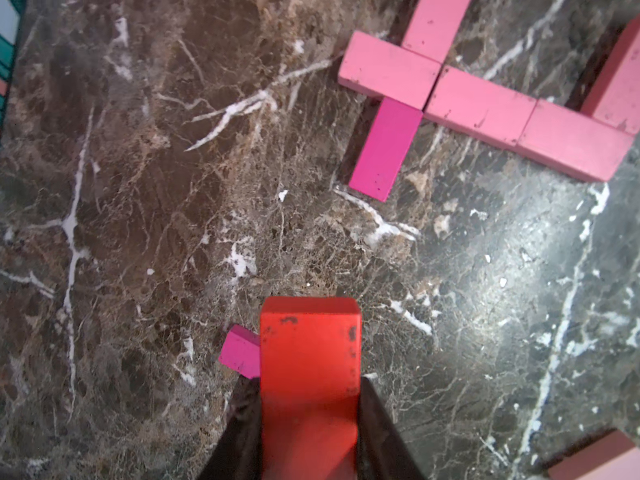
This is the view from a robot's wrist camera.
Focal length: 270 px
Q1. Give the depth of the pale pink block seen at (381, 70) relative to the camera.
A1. 17.9 cm

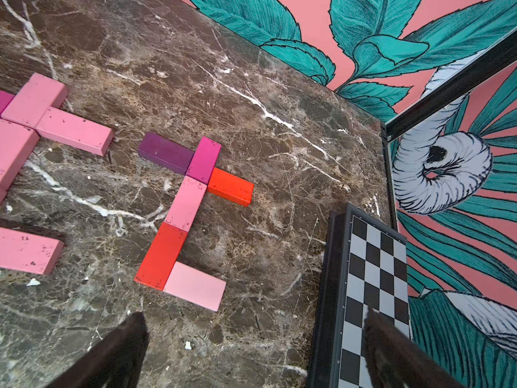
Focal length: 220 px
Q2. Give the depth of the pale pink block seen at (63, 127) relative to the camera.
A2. 23.5 cm

